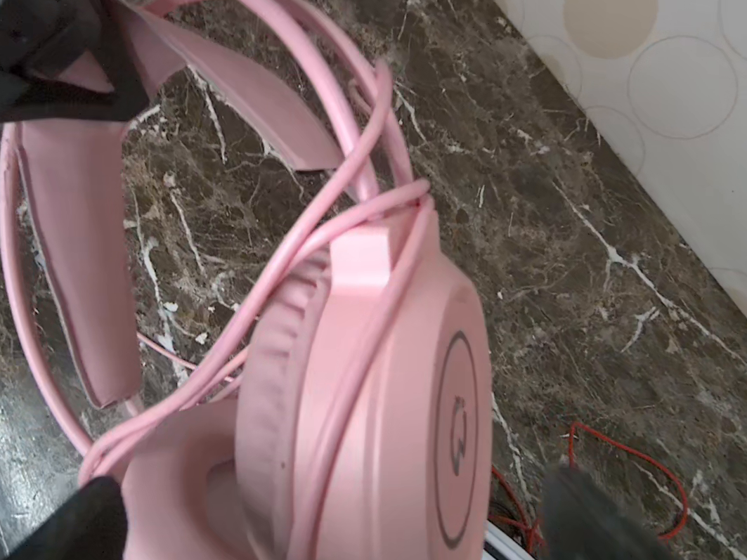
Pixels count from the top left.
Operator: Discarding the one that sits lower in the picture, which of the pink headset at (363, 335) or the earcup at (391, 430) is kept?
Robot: the pink headset
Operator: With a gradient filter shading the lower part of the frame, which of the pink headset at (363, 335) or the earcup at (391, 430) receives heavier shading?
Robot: the earcup
